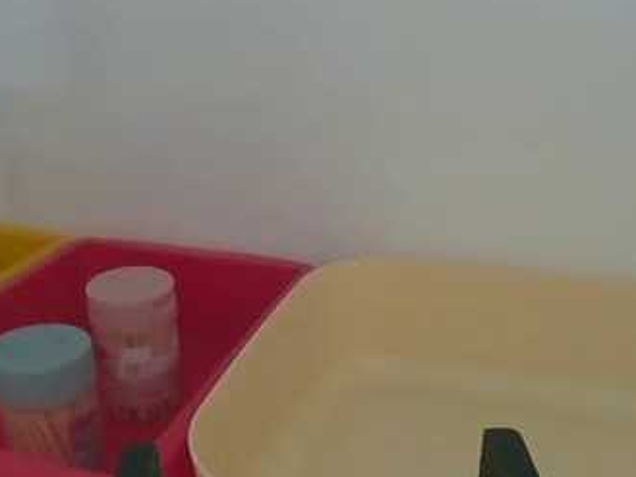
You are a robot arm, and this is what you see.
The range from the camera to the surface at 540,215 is 18.0 inches.
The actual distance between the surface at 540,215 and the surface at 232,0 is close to 8.9 inches.
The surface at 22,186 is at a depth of 22.1 inches.
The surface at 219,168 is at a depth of 20.0 inches.
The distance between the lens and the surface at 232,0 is 18.5 inches.
